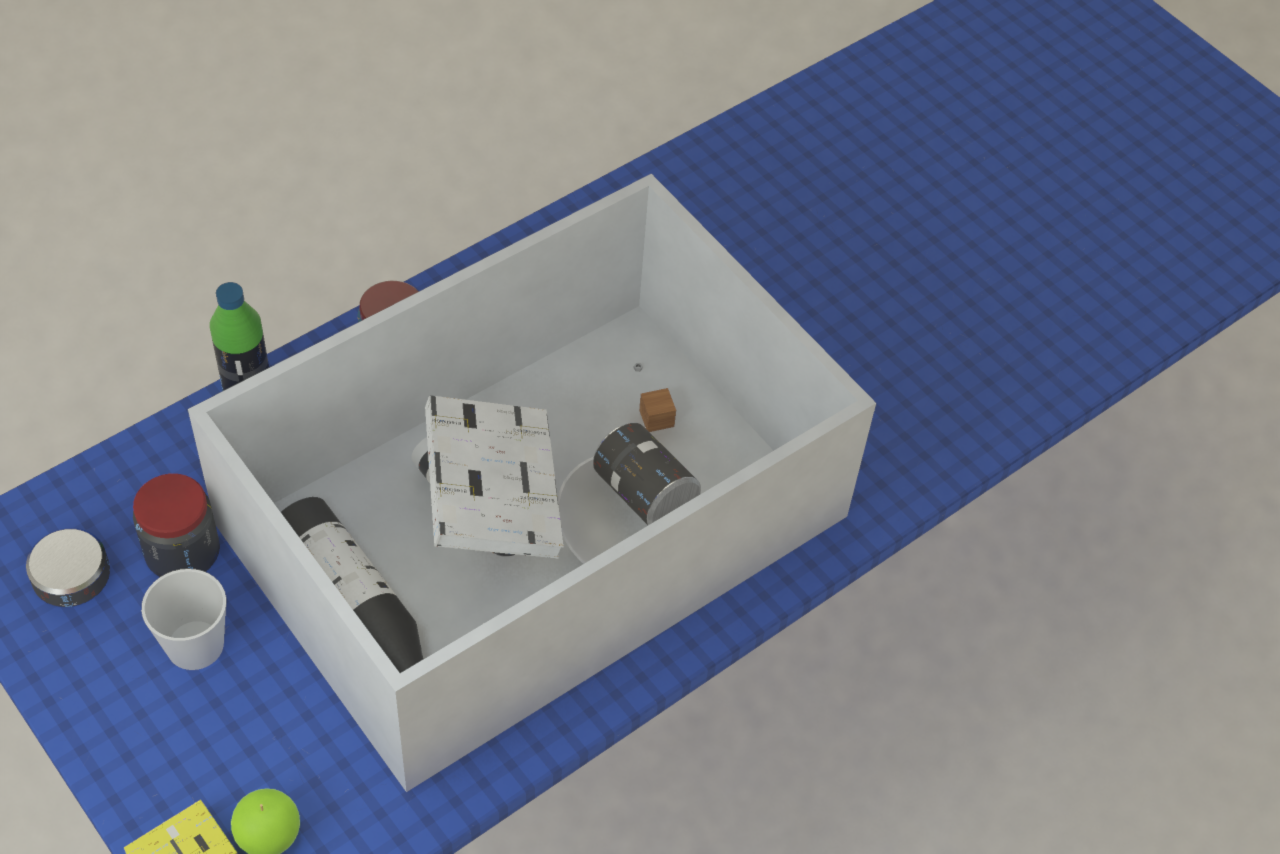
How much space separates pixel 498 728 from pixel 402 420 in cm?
40.7

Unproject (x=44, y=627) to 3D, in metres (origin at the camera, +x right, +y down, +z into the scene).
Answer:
(-0.645, 0.217, 2.059)

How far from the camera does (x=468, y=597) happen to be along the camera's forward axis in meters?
2.10

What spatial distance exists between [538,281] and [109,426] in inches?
41.90

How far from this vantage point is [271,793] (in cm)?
189.9

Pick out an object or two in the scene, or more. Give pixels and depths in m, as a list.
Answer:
- can [644,472]: 2.071 m
- book [492,478]: 1.978 m

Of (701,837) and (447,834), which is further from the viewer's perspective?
(701,837)

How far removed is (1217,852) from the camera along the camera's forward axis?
103.80 inches

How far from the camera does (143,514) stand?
6.663 ft

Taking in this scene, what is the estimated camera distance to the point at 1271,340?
10.450 feet

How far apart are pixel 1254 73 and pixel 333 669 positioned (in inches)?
92.51

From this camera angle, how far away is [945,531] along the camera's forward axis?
292.6 centimetres

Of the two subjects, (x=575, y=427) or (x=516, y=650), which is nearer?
(x=516, y=650)

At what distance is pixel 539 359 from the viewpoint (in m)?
2.31

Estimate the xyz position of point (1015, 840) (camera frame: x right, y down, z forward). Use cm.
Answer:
(52.0, 57.2, 263.1)

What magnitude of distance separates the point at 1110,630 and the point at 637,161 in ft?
3.33

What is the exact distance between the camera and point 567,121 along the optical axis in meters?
3.40

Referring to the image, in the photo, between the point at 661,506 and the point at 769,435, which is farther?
the point at 769,435
